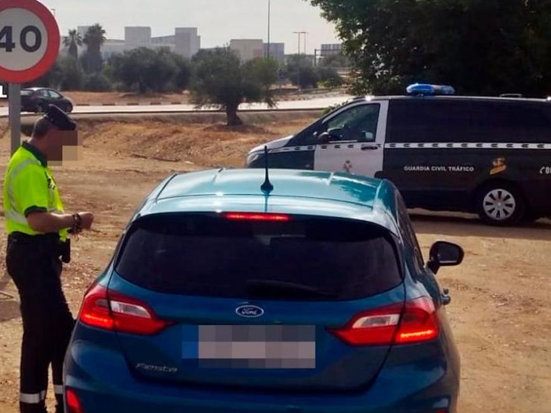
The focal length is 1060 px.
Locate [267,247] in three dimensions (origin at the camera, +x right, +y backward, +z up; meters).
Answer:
(-0.03, -4.30, -0.17)

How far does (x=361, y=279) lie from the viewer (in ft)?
14.0

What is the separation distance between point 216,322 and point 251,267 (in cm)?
27

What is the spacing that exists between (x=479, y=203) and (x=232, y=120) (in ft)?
91.1

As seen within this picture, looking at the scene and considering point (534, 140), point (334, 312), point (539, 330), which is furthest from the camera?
point (534, 140)

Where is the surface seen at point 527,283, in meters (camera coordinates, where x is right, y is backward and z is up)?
(2.63, -11.21, -0.80)

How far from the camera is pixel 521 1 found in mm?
21722

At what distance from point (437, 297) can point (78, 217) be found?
207 centimetres

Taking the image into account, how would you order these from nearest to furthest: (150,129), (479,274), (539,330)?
1. (539,330)
2. (479,274)
3. (150,129)

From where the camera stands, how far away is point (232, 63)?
1823 inches

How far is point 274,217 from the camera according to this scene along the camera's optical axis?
4370 mm

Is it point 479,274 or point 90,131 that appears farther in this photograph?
point 90,131

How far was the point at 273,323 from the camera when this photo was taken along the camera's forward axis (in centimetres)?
414

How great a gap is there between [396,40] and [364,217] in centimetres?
1916

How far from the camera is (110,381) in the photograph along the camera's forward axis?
166 inches

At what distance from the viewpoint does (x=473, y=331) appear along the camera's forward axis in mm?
8881

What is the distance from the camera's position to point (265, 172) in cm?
513

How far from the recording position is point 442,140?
655 inches

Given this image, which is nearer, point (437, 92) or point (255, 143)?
point (437, 92)

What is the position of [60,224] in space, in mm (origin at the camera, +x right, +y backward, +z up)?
(-1123, -5523, -94)

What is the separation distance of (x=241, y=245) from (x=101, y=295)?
0.62m

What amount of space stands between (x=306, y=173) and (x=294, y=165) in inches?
443

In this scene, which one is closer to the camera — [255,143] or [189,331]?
[189,331]
